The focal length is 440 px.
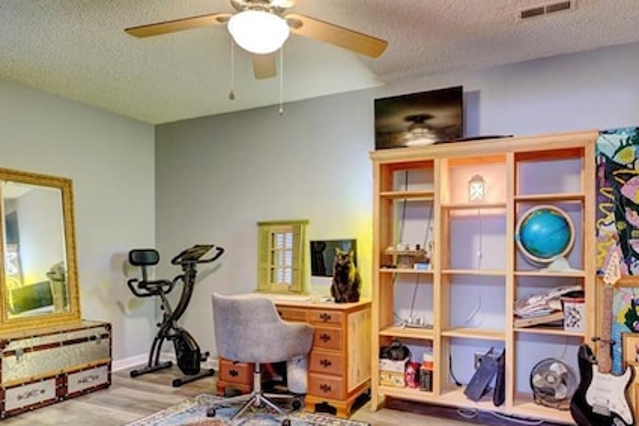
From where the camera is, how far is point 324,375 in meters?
3.23

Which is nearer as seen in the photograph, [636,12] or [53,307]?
[636,12]

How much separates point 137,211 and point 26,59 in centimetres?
183

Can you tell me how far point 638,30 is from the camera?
9.26 ft

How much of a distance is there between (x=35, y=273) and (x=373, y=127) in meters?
3.17

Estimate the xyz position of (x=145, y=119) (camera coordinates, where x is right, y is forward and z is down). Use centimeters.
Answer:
(-188, 501, -99)

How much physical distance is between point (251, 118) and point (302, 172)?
0.85 meters

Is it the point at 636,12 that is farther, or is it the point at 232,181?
the point at 232,181

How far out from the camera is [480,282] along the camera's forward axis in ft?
10.9

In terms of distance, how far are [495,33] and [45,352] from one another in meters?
4.08

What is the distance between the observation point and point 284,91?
4.03 metres

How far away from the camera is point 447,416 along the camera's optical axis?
308cm

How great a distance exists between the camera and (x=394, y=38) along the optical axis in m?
3.04

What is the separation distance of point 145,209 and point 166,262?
63cm

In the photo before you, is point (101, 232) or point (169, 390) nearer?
point (169, 390)

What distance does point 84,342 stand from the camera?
384 cm

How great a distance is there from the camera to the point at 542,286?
3.08 meters

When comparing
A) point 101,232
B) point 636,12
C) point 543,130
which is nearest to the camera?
point 636,12

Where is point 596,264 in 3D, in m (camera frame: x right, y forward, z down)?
(1.80, 2.72, 0.33)

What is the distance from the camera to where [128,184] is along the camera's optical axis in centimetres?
489

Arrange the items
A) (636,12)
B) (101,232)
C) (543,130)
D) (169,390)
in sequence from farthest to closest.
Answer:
(101,232)
(169,390)
(543,130)
(636,12)

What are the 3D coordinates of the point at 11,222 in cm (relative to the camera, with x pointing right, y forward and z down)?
(-255, 382, 9)

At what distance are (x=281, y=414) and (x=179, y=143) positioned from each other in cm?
318
